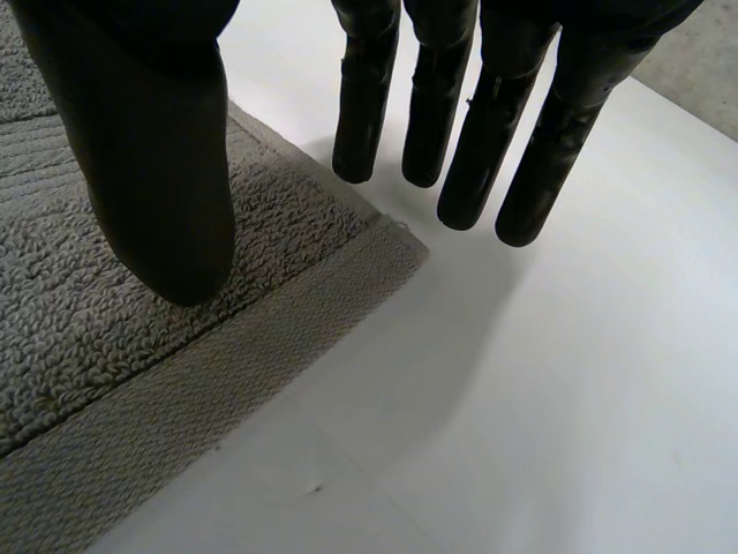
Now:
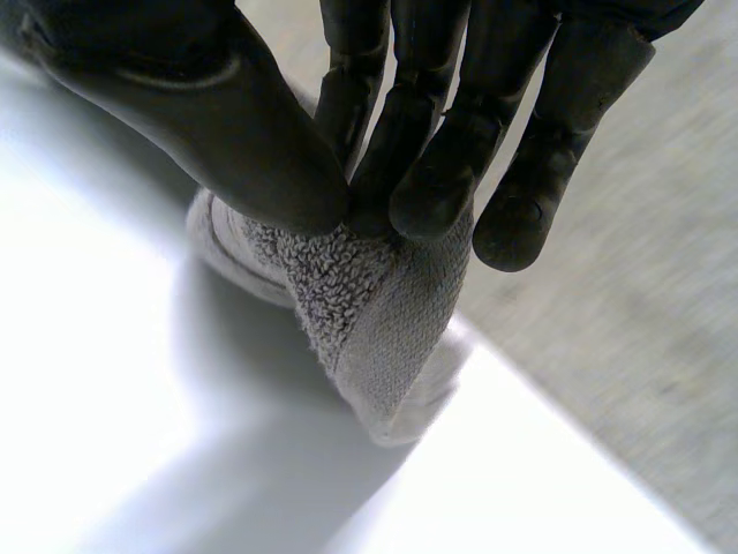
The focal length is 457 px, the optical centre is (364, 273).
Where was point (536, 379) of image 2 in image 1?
[675, 90]
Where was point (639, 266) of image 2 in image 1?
out of view
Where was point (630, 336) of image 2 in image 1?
out of view
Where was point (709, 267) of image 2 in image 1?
out of view
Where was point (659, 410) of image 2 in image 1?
out of view
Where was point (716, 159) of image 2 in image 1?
out of view
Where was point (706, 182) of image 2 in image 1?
out of view
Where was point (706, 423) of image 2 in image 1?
out of view
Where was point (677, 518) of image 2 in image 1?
out of view
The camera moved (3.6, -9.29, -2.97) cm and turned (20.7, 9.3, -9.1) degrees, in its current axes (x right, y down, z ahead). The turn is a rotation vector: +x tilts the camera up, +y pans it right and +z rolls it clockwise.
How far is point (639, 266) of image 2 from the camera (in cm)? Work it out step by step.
In image 1: out of view, so can't triangulate
Estimated depth ≈ 51.3 cm
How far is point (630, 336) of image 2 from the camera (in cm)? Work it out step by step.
In image 1: out of view, so can't triangulate
Estimated depth ≈ 52.2 cm
